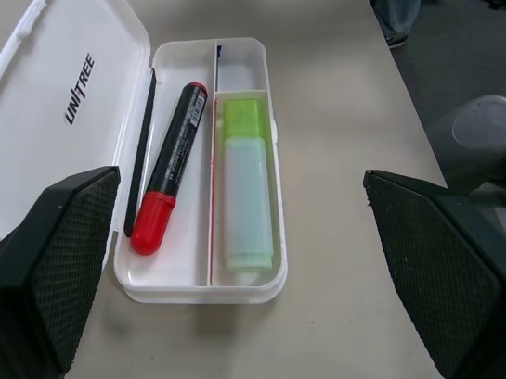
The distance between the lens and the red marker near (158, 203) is 0.200 m.
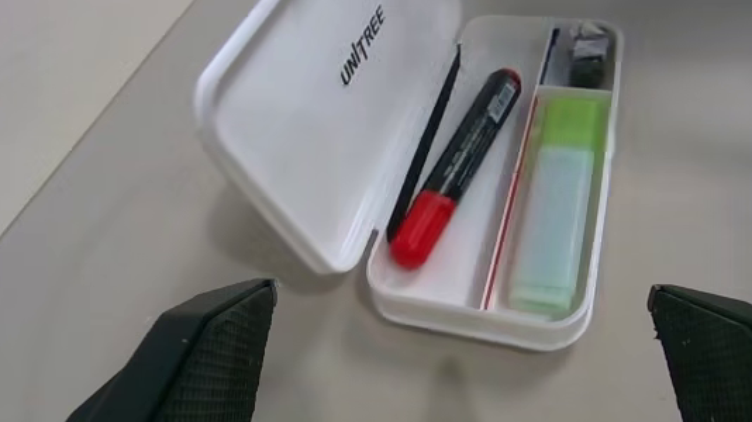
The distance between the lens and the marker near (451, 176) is 0.239 m.
